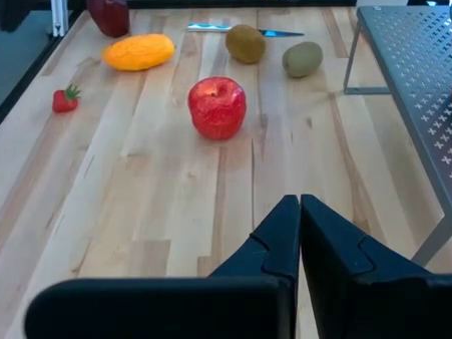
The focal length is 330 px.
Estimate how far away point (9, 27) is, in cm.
33.2
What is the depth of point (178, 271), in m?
0.33
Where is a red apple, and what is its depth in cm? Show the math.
Position in the image: (217, 105)
Edge pixels: (217, 76), (217, 139)
Apparent size = 139 - 76 = 63 px
True size ≈ 8.1 cm
Distance from the camera = focal length · true size / apparent size = 330 · 8.1 / 63 = 42.4 cm
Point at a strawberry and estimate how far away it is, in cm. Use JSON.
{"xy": [66, 97], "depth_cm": 47.8}
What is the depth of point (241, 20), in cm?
66.8
